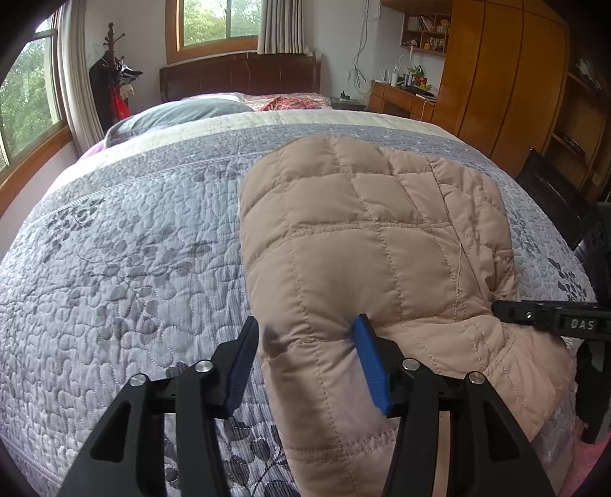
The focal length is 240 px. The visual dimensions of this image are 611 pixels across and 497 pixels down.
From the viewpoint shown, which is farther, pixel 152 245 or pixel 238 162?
pixel 238 162

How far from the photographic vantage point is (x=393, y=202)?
6.17 inches

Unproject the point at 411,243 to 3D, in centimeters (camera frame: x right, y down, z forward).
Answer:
(6.9, -1.1, 14.1)

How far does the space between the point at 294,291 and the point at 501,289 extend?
17.6 centimetres

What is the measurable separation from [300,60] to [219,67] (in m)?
0.877

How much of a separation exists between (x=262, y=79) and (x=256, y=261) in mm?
2674

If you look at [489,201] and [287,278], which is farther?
[489,201]

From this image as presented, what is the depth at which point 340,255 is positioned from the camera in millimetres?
130

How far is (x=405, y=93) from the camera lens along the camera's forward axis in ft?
5.931

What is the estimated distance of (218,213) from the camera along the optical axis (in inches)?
10.73

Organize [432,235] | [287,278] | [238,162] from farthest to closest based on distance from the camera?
[238,162]
[432,235]
[287,278]

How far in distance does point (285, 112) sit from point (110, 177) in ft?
1.637

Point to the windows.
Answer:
(214, 23)

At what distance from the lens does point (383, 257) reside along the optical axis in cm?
13.3

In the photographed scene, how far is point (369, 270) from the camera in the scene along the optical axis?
128 mm

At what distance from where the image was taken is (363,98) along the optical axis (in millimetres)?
2390

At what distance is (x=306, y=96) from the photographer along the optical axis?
2027 millimetres

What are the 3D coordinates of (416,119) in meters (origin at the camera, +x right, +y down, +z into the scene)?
(1.093, -1.383, 1.820)
